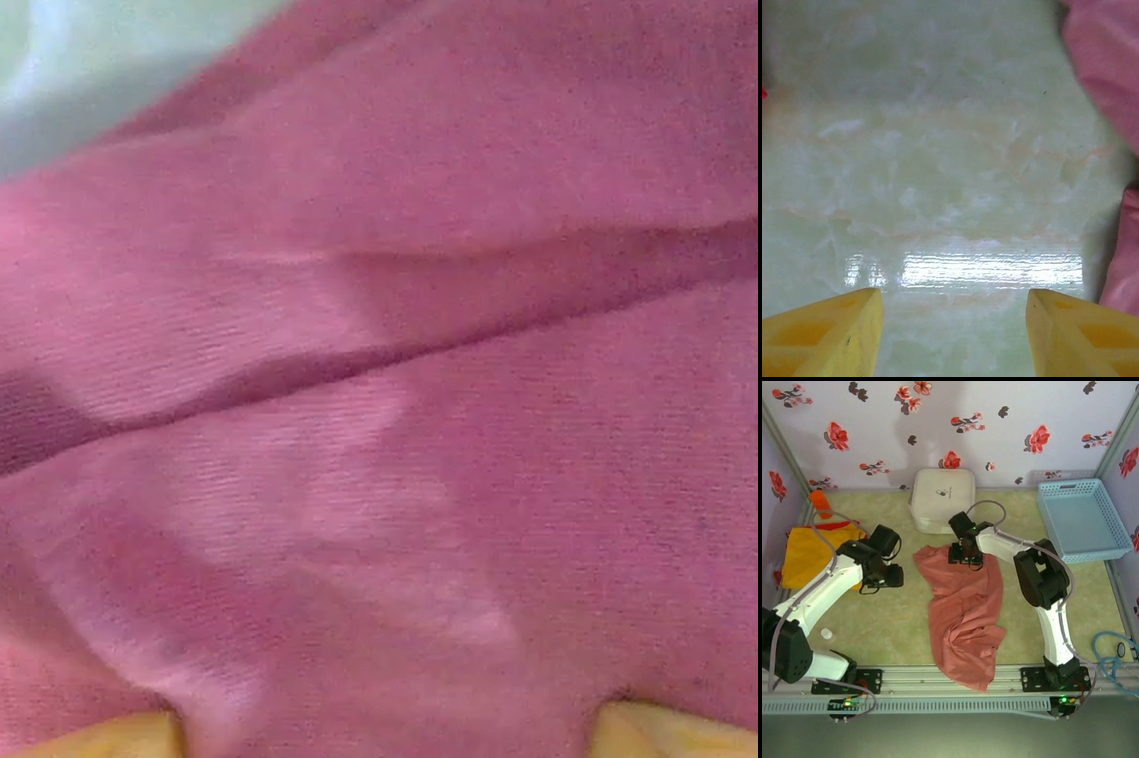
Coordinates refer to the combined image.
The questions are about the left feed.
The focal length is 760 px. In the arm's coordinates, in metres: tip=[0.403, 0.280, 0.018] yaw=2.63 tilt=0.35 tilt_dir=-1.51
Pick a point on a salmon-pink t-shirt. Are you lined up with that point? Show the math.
Salmon-pink t-shirt: pixel (436, 368)
Where the gripper would land: (395, 741)
Offset right in the image ≈ 0.005 m
Offset up in the image ≈ 0.045 m
Image right, in the arm's axes = (cos(yaw), sin(yaw)) = (cos(2.63), sin(2.63)) = (-0.872, 0.490)
Image up, in the arm's axes = (-sin(yaw), cos(yaw)) = (-0.490, -0.872)
Move = offset right × image right + offset up × image up = 0.005 × (-0.872, 0.490) + 0.045 × (-0.490, -0.872) = (-0.026, -0.037) m
Target = tip + move = (0.403, 0.280) + (-0.026, -0.037) = (0.377, 0.243) m
Distance to move = √((-0.026)² + (-0.037)²) = 0.045 m
Lined up (within 0.02 m)? 0.045 ≥ 0.02, so no
